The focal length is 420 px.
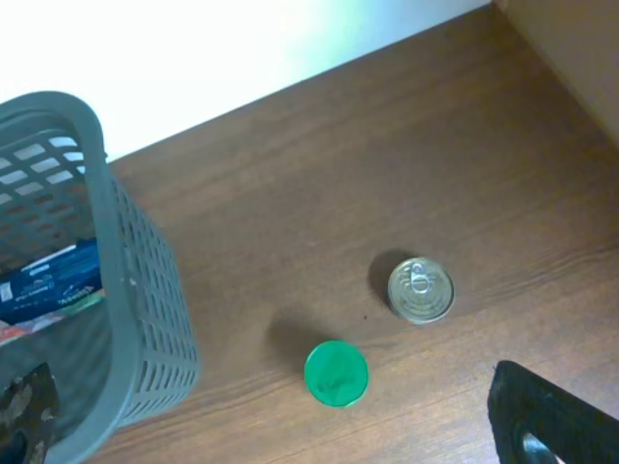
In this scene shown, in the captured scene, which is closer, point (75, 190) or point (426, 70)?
point (75, 190)

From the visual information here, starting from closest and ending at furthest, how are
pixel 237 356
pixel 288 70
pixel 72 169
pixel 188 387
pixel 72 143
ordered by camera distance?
pixel 72 143
pixel 72 169
pixel 188 387
pixel 237 356
pixel 288 70

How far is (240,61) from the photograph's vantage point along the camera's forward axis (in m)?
0.58

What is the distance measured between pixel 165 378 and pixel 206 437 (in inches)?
6.55

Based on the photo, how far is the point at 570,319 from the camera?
1.669 ft

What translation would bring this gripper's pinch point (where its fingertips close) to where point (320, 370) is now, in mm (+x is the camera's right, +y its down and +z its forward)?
(18, 108, 339)

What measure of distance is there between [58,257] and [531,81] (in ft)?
2.26

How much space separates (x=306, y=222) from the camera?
0.58m

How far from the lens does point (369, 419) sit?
1.602ft

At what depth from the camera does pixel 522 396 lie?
8.5cm

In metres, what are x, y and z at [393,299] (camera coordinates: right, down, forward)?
(0.099, 0.080, 0.507)

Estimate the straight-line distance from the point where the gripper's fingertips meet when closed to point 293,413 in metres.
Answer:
0.44

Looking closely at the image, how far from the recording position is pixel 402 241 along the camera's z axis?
560 mm

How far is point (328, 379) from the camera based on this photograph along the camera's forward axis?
0.43m

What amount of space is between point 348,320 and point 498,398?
0.44 meters

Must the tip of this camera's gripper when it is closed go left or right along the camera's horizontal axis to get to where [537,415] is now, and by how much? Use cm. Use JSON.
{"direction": "right", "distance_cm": 4.7}

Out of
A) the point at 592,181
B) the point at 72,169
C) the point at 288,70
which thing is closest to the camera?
the point at 72,169

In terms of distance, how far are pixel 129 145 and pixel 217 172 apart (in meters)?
0.15

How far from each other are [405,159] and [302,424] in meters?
0.38

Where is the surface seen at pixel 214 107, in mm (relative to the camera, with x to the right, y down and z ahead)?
(-149, -195, 643)

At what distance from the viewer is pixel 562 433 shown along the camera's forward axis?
0.229 ft

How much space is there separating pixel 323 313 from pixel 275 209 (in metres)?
0.16

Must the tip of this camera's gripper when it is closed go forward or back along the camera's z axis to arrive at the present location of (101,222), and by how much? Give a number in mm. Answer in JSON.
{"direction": "forward", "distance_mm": 200}

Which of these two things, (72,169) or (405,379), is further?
(405,379)

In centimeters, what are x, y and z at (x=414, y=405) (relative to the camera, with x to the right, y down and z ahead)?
(11.9, 19.9, 49.0)

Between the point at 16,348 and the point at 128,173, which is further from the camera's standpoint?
the point at 128,173

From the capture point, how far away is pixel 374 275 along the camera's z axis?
21.58 inches
